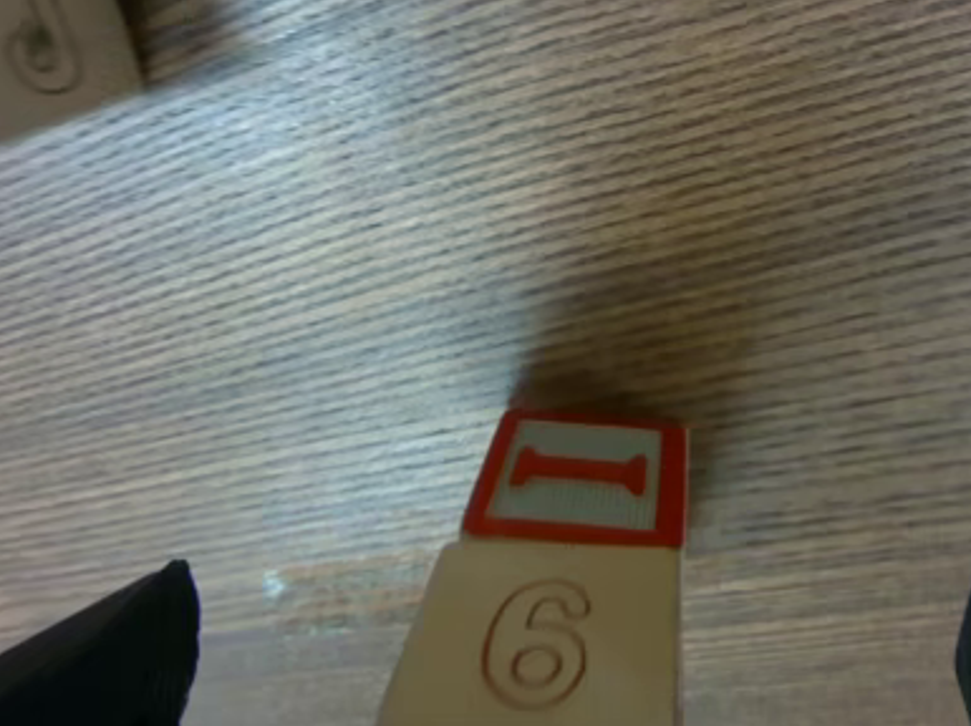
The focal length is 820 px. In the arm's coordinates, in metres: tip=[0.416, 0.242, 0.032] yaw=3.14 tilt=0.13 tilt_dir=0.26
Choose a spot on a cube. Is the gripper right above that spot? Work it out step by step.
Cube: at (538, 671)
Going straight down, the gripper lands at: (575, 615)
Error right in the picture ≈ -0.003 m
Error up in the picture ≈ -0.001 m
Picture right, in the arm's axes = (cos(yaw), sin(yaw)) = (cos(3.14), sin(3.14)) = (-1.000, 0.002)
Picture up, in the arm's axes = (-sin(yaw), cos(yaw)) = (-0.002, -1.000)
Move = error right × picture right + error up × picture up = -0.003 × (-1.000, 0.002) + (-0.001) × (-0.002, -1.000) = (0.003, 0.001) m
Goal = tip + move = (0.416, 0.242) + (0.003, 0.001) = (0.419, 0.243) m
Distance to move = √(0.003² + 0.001²) = 0.003 m
Lined up (within 0.02 m)? 0.003 < 0.02, so yes
